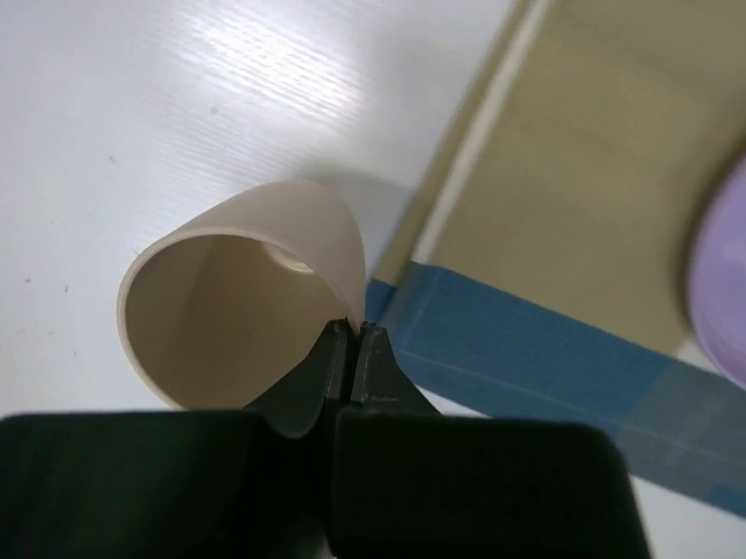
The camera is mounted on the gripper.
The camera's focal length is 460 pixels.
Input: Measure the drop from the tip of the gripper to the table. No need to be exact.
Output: 12 centimeters
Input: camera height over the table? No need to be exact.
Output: 25 centimeters
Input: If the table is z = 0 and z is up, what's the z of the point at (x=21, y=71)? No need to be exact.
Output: 0 centimeters
